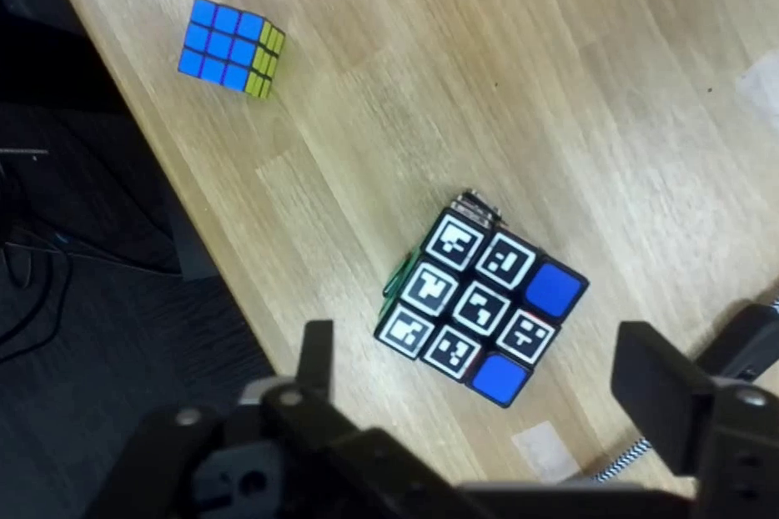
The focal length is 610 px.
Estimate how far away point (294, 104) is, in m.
0.258
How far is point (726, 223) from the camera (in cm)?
24.1
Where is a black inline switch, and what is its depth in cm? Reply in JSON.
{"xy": [752, 342], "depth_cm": 23.4}
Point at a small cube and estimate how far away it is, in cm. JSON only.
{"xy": [233, 42], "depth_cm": 23.0}
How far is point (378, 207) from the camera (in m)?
0.262
